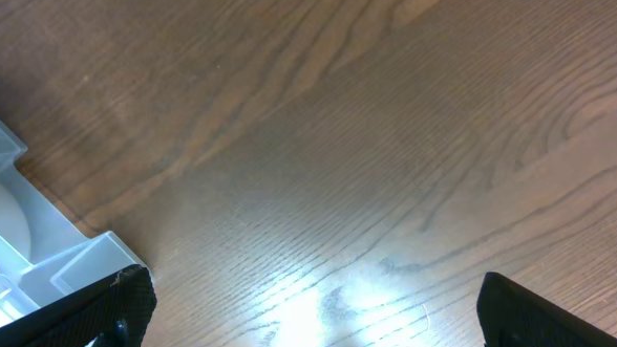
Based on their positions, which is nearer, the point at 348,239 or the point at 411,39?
the point at 411,39

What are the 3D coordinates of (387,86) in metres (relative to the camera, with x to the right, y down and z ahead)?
(0.073, -0.080, 0.312)

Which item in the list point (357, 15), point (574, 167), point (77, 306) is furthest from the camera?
point (574, 167)

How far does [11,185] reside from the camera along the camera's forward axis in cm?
30.5

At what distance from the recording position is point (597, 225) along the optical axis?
1.132ft

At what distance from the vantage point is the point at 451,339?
36.2cm

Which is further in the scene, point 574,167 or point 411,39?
point 574,167

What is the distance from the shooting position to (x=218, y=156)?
0.32m

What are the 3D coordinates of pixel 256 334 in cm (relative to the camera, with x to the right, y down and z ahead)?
(-5.4, 16.8, 35.3)

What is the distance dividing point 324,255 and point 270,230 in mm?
60

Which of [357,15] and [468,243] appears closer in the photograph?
[357,15]

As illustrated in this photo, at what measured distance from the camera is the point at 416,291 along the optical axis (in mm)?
351

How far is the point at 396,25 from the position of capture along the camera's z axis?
303mm

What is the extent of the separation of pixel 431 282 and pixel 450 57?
223 mm

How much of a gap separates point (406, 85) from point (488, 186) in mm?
129

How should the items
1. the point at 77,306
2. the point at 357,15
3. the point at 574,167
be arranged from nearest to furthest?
1. the point at 77,306
2. the point at 357,15
3. the point at 574,167

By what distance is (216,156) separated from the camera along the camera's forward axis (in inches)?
12.53

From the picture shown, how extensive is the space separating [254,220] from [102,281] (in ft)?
0.83

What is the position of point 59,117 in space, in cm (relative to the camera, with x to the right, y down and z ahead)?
(-22.6, -5.0, 30.7)

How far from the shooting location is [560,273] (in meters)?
0.35

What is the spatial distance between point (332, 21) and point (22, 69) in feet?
0.91

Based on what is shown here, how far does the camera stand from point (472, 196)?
33.4 centimetres

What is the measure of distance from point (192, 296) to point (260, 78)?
225mm
